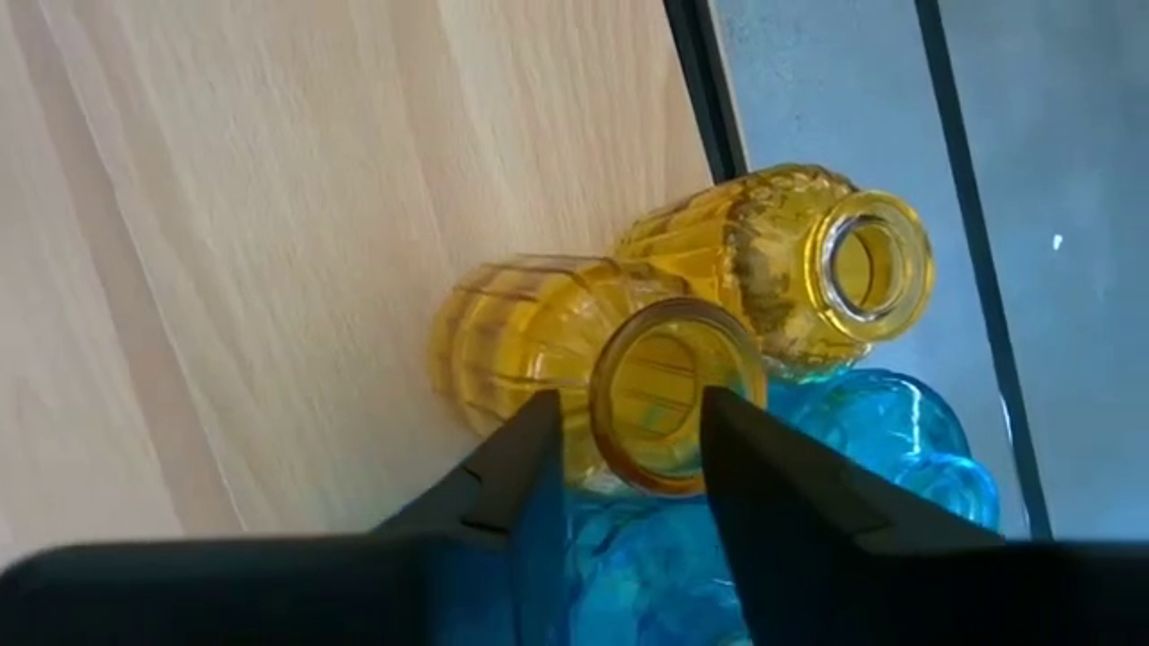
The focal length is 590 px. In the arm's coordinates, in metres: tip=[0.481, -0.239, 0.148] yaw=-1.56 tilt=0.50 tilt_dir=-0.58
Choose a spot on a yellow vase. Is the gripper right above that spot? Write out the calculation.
Yellow vase: at (584, 325)
Where the gripper would land: (629, 425)
Offset right in the image ≈ -0.006 m
Offset up in the image ≈ 0.019 m
Image right, in the arm's axes = (cos(yaw), sin(yaw)) = (cos(-1.56), sin(-1.56)) = (0.011, -1.000)
Image up, in the arm's axes = (-sin(yaw), cos(yaw)) = (1.000, 0.011)
Move = offset right · image right + offset up · image up = -0.006 · (0.011, -1.000) + 0.019 · (1.000, 0.011) = (0.019, 0.006) m
New position = tip + move = (0.481, -0.239) + (0.019, 0.006) = (0.500, -0.233) m
Length of the move = √(0.019² + 0.006²) = 0.01992 m
Lined up (within 0.02 m)? 0.01992 < 0.02, so yes
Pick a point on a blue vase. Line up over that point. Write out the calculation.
Blue vase: at (871, 411)
Where the gripper would land: (629, 425)
Offset right in the image ≈ 0.079 m
Offset up in the image ≈ -0.003 m
Image right, in the arm's axes = (cos(yaw), sin(yaw)) = (cos(-1.56), sin(-1.56)) = (0.011, -1.000)
Image up, in the arm's axes = (-sin(yaw), cos(yaw)) = (1.000, 0.011)
Move = offset right · image right + offset up · image up = 0.079 · (0.011, -1.000) + (-0.003) · (1.000, 0.011) = (-0.002, -0.079) m
New position = tip + move = (0.481, -0.239) + (-0.002, -0.079) = (0.479, -0.318) m
Length of the move = √((-0.002)² + (-0.079)²) = 0.079 m
Lined up already (within 0.02 m)? 0.079 ≥ 0.02, so no
